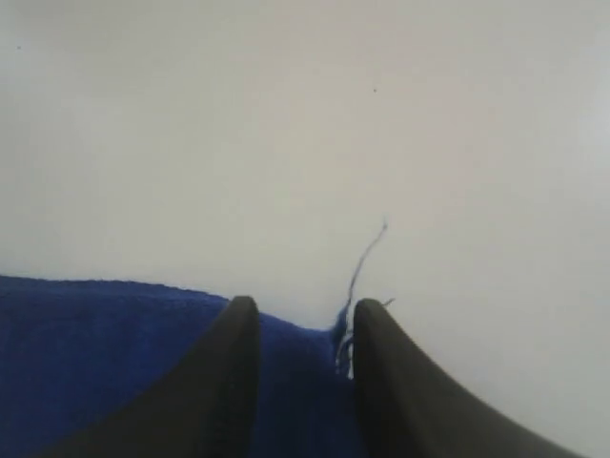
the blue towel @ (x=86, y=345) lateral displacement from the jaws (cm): left 6.6
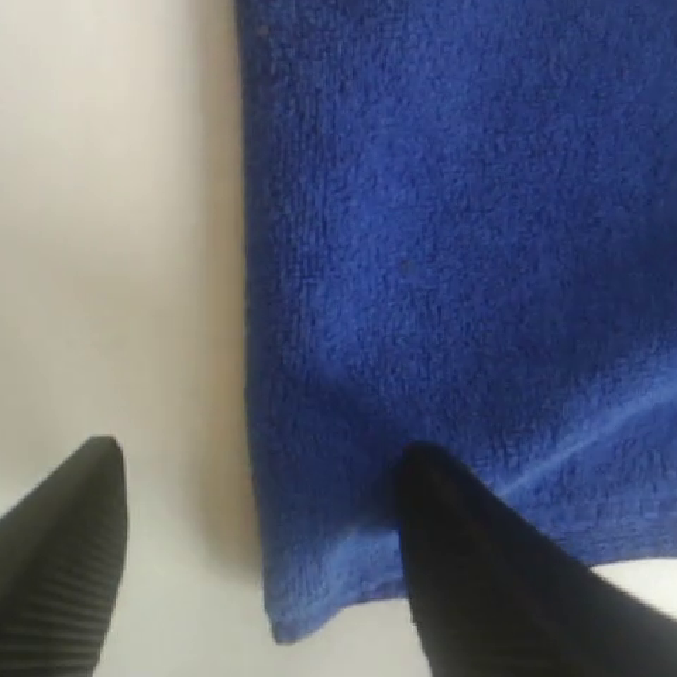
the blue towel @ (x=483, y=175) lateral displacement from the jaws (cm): right 4.3
